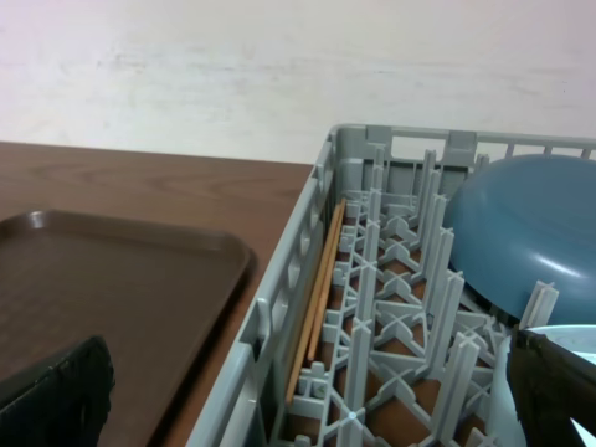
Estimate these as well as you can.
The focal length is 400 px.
front-most of the point at 440,410, the point at 87,194 - the point at 440,410
farther from viewpoint the point at 294,226 vs the point at 231,425 - the point at 294,226
estimated depth of the point at 482,196 - 31.8 cm
the point at 467,201 depth from viewpoint - 32.4 cm
straight-line distance the point at 294,226 to the point at 87,194 - 38.6 cm
